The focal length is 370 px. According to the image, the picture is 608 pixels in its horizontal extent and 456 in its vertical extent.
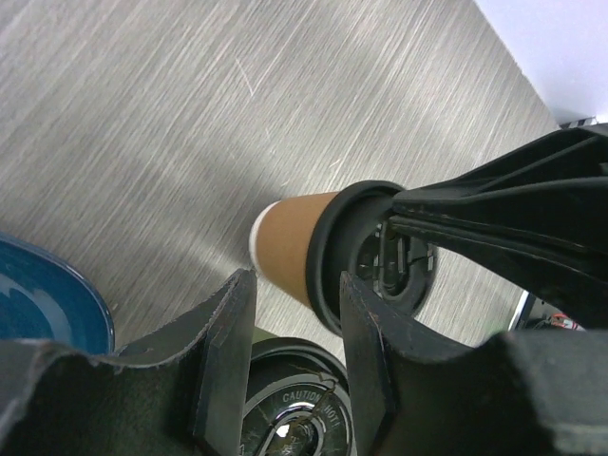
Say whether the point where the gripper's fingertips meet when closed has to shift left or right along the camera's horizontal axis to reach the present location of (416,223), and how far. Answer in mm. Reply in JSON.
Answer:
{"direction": "right", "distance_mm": 52}

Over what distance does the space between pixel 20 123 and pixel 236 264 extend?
152 millimetres

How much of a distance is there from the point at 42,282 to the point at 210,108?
14.7cm

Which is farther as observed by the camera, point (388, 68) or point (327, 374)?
point (388, 68)

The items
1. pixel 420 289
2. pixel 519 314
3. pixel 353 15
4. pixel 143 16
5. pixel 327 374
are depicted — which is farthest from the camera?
pixel 519 314

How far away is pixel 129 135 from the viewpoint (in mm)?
233

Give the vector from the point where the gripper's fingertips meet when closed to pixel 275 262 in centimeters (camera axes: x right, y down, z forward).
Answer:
(-1.4, 0.1, 7.1)

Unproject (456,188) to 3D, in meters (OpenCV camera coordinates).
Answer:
(0.062, -0.017, 0.152)

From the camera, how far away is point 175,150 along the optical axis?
0.246 m

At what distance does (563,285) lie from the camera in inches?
4.41

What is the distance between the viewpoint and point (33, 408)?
31mm

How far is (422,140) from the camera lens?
350 mm

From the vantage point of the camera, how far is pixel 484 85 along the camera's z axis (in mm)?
390

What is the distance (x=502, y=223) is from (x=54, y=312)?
222mm

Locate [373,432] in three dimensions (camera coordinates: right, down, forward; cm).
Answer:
(1.4, 4.2, 7.8)

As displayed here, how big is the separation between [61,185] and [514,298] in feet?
1.474

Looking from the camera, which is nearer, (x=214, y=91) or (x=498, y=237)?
(x=498, y=237)

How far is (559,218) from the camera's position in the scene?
0.354ft

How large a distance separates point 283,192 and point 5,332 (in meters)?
0.188

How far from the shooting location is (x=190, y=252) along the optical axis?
253mm

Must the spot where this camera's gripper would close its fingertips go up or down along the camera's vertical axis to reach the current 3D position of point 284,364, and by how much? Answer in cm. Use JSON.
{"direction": "down", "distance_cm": 4.1}

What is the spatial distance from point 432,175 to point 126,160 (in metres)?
0.266

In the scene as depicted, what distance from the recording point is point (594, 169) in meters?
0.124

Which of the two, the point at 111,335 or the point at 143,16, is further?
the point at 143,16

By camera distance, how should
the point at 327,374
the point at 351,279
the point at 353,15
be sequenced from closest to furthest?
the point at 351,279, the point at 327,374, the point at 353,15

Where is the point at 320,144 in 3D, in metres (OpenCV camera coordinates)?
(0.013, -0.068, 0.299)

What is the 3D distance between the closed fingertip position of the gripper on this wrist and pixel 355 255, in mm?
37
